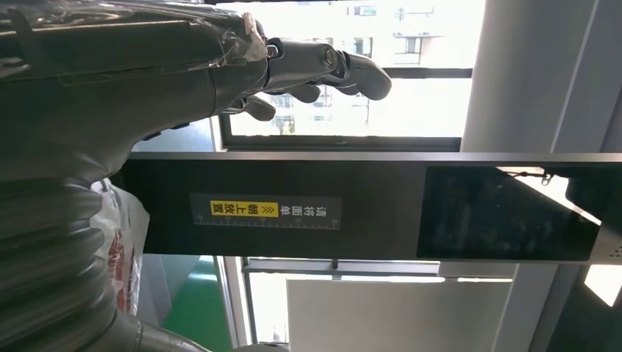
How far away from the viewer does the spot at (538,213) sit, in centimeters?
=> About 36.5 cm from the camera.
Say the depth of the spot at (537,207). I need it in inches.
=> Close to 14.3 in.
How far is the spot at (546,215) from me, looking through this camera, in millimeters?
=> Close to 366 mm.
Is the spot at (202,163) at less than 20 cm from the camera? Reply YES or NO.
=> NO.
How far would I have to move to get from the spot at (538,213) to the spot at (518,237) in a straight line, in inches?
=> Around 1.4 in.
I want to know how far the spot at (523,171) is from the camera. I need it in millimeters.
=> Approximately 354 mm.
